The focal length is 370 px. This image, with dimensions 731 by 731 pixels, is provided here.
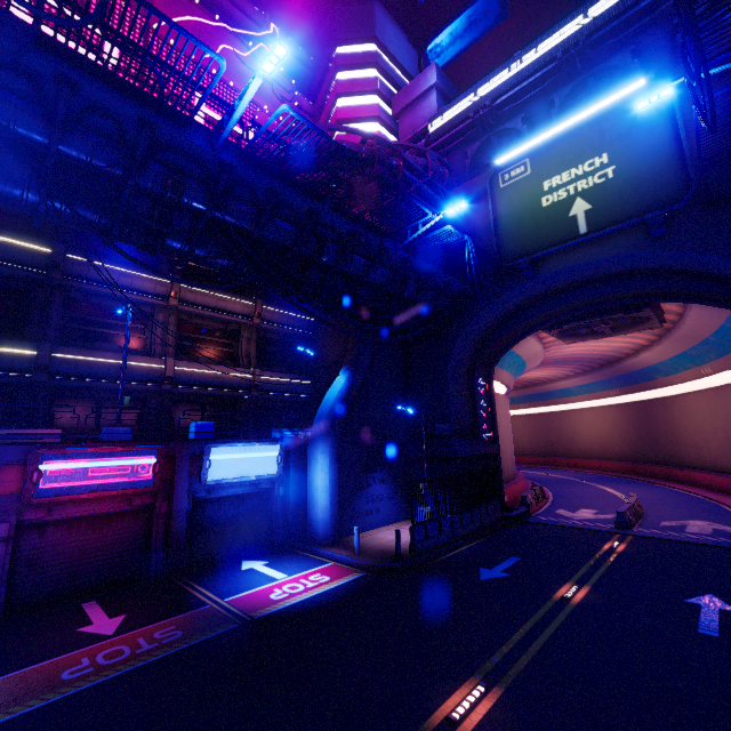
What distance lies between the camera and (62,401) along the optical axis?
55.3 feet

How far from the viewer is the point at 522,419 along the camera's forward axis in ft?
188

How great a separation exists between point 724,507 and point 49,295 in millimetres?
38440

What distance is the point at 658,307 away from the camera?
782 inches

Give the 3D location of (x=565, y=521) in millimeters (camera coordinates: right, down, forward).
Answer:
(10909, 8485, 19891)

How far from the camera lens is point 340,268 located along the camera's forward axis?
14602 mm

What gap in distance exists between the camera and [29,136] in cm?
799

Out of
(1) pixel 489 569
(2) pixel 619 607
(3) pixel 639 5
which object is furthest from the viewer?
(3) pixel 639 5

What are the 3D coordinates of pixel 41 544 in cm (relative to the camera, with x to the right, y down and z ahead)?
(-1028, 567, 1160)

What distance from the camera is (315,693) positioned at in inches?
274

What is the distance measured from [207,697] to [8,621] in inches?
306

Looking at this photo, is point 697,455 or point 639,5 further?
point 697,455

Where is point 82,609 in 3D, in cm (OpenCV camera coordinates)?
(-843, 727, 1090)

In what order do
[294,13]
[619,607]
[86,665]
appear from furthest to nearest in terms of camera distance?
[294,13] → [619,607] → [86,665]

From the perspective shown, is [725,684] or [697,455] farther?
[697,455]

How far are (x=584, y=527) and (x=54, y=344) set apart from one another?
87.6ft

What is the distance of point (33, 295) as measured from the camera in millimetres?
16344

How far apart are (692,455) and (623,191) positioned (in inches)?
1072

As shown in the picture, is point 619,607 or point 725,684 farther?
point 619,607

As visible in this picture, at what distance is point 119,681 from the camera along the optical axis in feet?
24.7

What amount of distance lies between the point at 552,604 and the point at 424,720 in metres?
5.90

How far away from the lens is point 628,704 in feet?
21.2

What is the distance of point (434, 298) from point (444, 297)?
113cm
